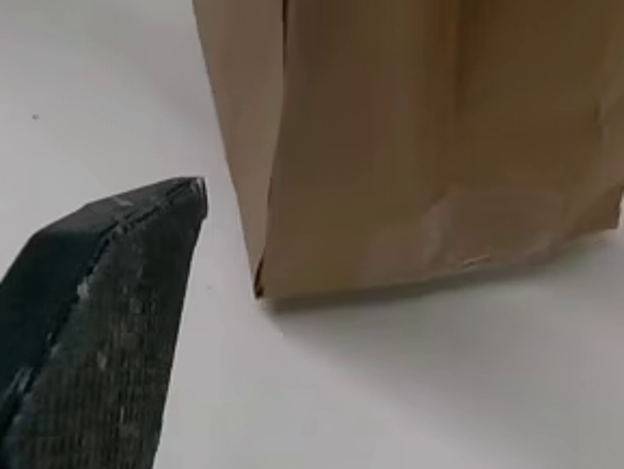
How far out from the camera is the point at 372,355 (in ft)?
0.75

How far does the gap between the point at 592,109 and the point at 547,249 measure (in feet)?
0.18

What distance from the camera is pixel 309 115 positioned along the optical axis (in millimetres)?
183

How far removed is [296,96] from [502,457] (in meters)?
0.10

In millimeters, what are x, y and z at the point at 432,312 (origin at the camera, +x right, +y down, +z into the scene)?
(34, 21, 238)

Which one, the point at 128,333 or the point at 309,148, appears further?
the point at 309,148

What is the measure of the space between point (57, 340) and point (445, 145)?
0.479 ft

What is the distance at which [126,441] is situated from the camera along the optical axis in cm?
8.3

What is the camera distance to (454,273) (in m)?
0.24

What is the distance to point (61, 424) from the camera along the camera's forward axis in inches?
2.72

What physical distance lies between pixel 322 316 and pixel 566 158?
78 millimetres

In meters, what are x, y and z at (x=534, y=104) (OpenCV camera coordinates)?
(0.054, -0.031, 0.199)

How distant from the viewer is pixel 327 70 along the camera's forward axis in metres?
0.17

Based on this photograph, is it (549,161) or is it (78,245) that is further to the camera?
(549,161)

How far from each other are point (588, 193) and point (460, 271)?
0.04 meters

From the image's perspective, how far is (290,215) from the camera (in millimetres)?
205

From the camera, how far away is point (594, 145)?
21.4 cm

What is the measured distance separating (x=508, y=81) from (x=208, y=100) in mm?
126

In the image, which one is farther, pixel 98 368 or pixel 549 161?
pixel 549 161

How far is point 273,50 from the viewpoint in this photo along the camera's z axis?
181 millimetres

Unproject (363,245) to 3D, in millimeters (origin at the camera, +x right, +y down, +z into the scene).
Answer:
(14, 2, 216)
